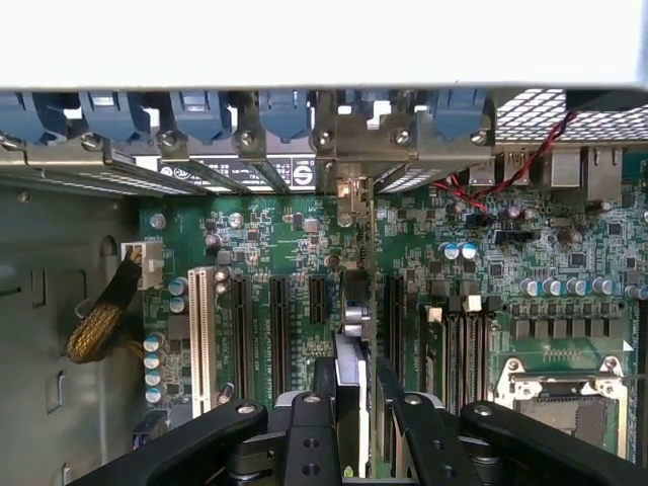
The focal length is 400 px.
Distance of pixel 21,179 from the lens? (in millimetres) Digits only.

122

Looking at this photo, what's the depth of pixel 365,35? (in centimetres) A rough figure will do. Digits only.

6

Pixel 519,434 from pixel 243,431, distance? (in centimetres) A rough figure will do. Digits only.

6

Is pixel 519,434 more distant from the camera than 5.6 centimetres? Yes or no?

Yes.

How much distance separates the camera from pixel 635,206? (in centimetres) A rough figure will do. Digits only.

22

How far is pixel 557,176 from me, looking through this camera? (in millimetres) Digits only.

188

